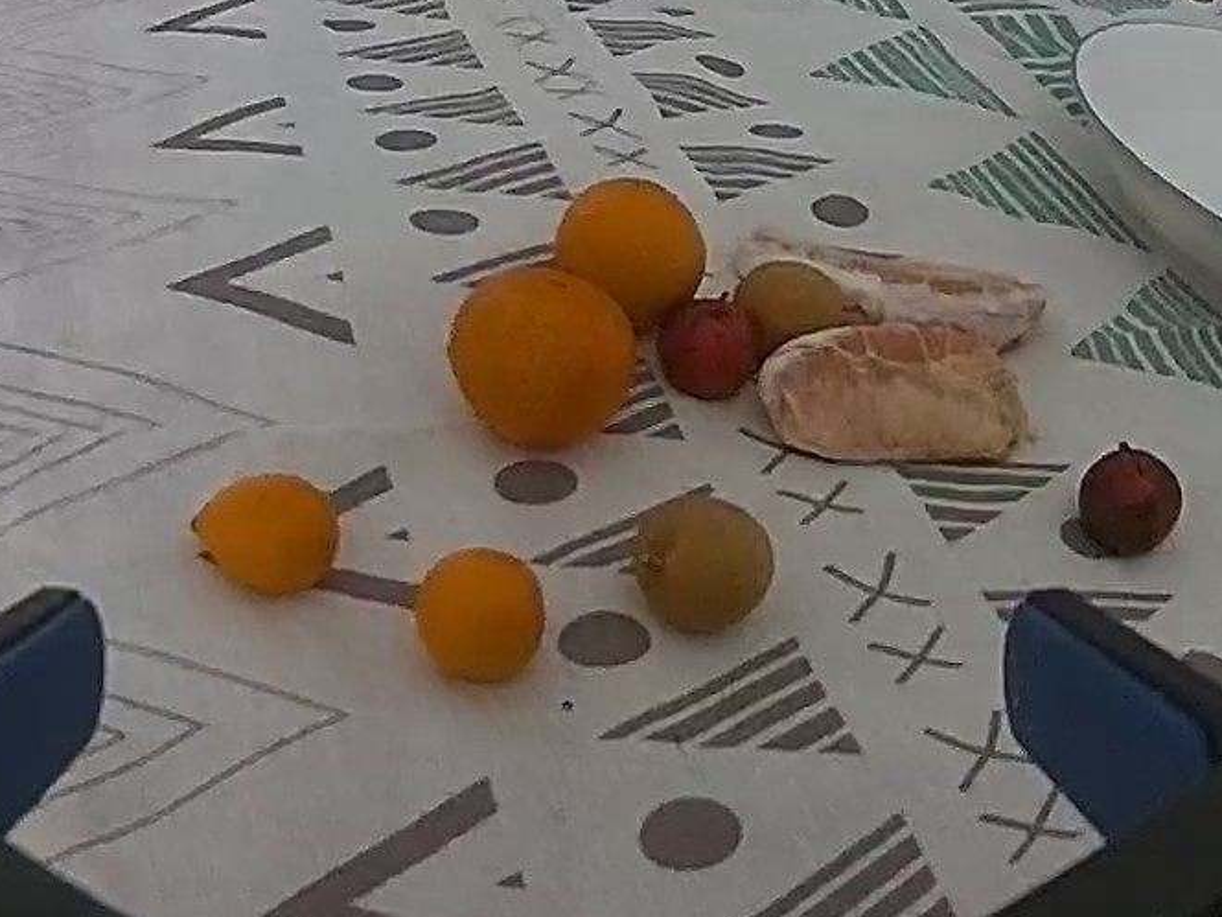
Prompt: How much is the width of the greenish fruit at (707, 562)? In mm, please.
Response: 27 mm.

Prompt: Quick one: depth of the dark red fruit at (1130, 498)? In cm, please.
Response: 29.3 cm.

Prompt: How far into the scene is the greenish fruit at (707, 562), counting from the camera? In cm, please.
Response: 25.8 cm.

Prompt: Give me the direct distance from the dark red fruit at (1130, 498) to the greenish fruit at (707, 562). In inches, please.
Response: 4.3 in.

